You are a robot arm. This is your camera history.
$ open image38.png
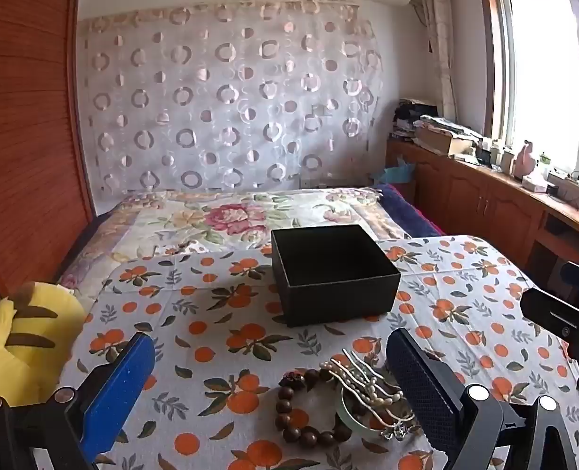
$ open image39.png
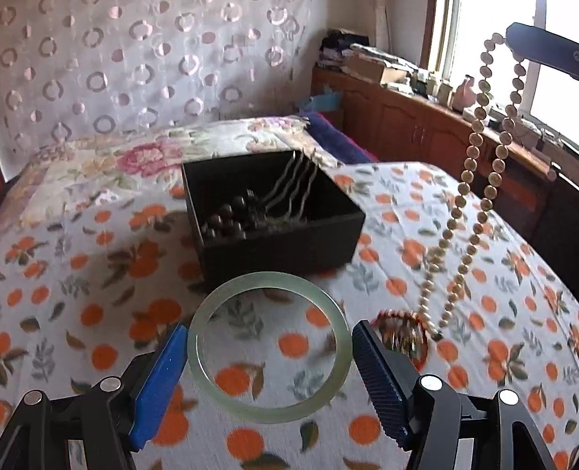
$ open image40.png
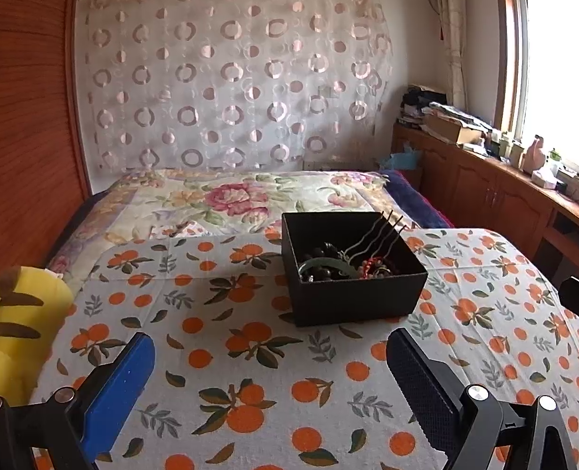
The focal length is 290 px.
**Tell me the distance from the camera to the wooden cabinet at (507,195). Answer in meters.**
~1.2 m

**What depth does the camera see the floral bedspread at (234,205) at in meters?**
~1.1 m

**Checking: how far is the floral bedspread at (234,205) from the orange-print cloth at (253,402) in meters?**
~1.0 m

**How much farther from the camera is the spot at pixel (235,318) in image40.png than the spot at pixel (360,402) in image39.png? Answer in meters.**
0.1 m

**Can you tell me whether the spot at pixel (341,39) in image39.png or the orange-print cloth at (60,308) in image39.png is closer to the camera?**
the orange-print cloth at (60,308) in image39.png

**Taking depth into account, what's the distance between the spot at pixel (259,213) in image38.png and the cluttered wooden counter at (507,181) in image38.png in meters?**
~1.3 m

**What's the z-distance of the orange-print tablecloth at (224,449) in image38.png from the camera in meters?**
~0.2 m

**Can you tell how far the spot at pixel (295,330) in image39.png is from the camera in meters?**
~0.2 m

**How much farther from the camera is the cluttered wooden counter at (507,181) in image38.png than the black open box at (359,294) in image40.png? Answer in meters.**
1.0 m

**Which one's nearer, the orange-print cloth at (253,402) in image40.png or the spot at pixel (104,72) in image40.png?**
the orange-print cloth at (253,402) in image40.png

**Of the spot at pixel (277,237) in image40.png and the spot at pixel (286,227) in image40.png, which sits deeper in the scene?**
the spot at pixel (277,237) in image40.png

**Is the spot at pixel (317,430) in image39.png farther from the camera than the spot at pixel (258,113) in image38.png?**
no

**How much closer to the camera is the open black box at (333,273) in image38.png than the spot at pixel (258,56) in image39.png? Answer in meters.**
1.4 m

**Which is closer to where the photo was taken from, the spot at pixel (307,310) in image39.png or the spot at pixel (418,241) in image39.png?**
the spot at pixel (307,310) in image39.png

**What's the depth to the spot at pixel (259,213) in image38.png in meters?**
~1.3 m

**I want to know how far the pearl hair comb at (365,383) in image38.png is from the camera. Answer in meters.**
~0.2 m

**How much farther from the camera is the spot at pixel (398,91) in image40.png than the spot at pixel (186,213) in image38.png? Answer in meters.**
0.8 m

